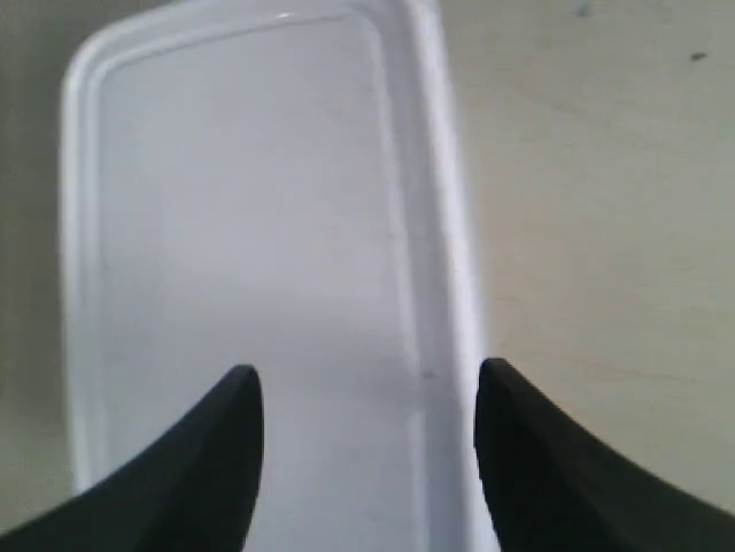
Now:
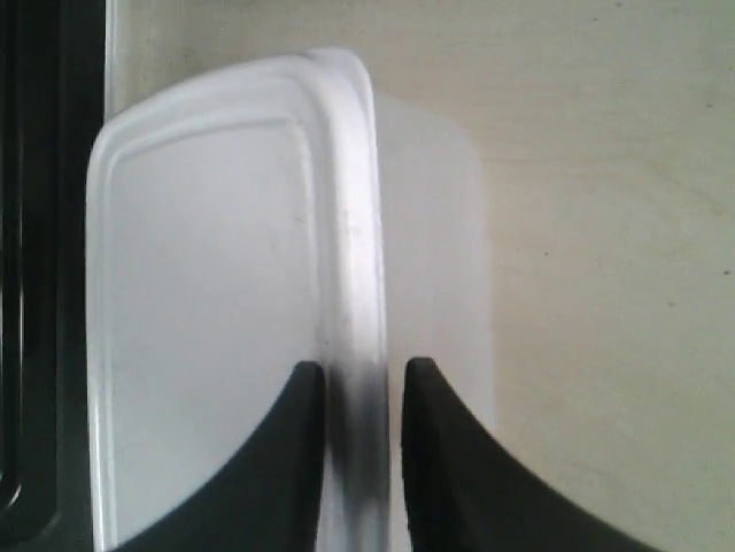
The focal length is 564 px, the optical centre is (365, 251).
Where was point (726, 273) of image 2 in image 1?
[579, 157]
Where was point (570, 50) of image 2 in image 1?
[473, 32]
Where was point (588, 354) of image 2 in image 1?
[499, 225]
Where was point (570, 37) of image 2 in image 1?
[472, 24]
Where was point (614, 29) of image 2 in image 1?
[501, 19]
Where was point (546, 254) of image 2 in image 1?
[465, 164]
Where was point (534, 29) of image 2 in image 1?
[447, 19]
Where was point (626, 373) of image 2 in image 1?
[525, 231]
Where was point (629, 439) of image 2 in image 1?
[531, 275]
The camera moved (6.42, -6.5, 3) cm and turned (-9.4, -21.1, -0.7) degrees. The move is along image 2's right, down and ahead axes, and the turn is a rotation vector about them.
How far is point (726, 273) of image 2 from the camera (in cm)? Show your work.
Same point in image 1: (579, 157)
Lens distortion: small
With the camera's turn undone = (579, 157) rotated by (9.4, 21.1, 0.7) degrees = (894, 23)
Parallax in y = 23 - 273 = -250 px
Pixels from centre = 23 - 251 = -228 px
Depth = (focal length * move down - pixels from centre * move ahead) / parallax = (564 * (-6.5) - (-228) * 3) / (-250) = (-3666 - (-684)) / (-250) = -2982 / (-250) = 11.9 cm
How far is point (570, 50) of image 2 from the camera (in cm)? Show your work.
Same point in image 1: (473, 32)
Lens distortion: small
With the camera's turn undone = (473, 32) rotated by (9.4, 21.1, 0.7) degrees = (745, -130)
Parallax in y = -130 - 50 = -180 px
Pixels from centre = -130 - 251 = -381 px
Depth = (focal length * move down - pixels from centre * move ahead) / parallax = (564 * (-6.5) - (-381) * 3) / (-180) = (-3666 - (-1143)) / (-180) = -2523 / (-180) = 14.0 cm
